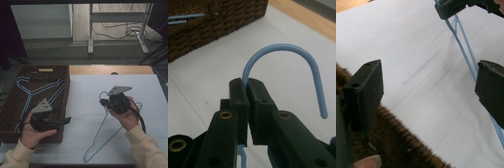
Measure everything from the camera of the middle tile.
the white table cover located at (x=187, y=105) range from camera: 22 cm
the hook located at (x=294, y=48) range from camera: 10 cm
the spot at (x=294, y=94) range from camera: 25 cm
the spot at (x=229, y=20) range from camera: 29 cm
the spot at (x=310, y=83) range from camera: 27 cm
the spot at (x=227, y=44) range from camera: 29 cm
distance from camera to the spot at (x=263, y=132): 8 cm
